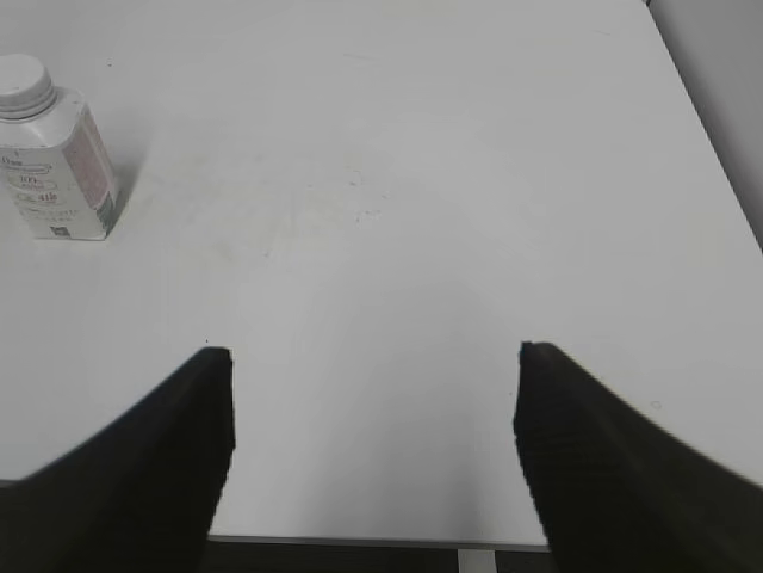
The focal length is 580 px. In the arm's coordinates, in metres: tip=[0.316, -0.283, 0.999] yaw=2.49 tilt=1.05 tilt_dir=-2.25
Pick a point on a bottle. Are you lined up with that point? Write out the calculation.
Bottle: pixel (57, 161)
Where the gripper would land, going straight down: (351, 572)
Gap right in the image ≈ -0.187 m
Gap up in the image ≈ 0.220 m
Image right, in the arm's axes = (cos(yaw), sin(yaw)) = (cos(2.49), sin(2.49)) = (-0.795, 0.606)
Image up, in the arm's axes = (-sin(yaw), cos(yaw)) = (-0.606, -0.795)
Move = gap right × image right + gap up × image up = -0.187 × (-0.795, 0.606) + 0.220 × (-0.606, -0.795) = (0.015, -0.288) m
New position = tip + move = (0.316, -0.283) + (0.015, -0.288) = (0.331, -0.571) m
Length of the move = √(0.015² + (-0.288)²) = 0.288 m
Lined up (within 0.02 m)? 0.288 ≥ 0.02, so no
